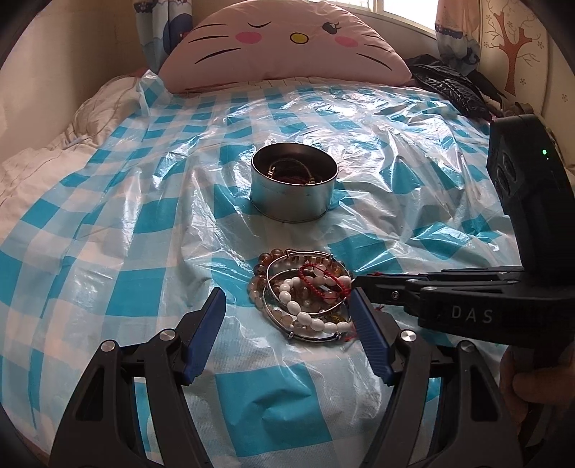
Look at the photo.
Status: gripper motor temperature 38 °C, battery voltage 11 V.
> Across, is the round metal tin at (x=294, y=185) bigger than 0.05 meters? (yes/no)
yes
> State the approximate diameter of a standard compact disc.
A standard compact disc is about 12 centimetres across.
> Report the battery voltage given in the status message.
11 V
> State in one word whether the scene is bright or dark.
Bright
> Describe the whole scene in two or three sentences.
A bed or similar surface is covered with a shiny blue-and-white checked sheet, with a pink cat-face pillow at the far end. In the middle are a round metal tin and a pile of bead strings and bangles. Black gripper fingers reach in from the bottom, and a hand is partly visible at the right beside a black device.
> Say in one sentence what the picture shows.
The picture shows black gripper fingers near a pile of beaded jewellery and a metal tin on a checked sheet.
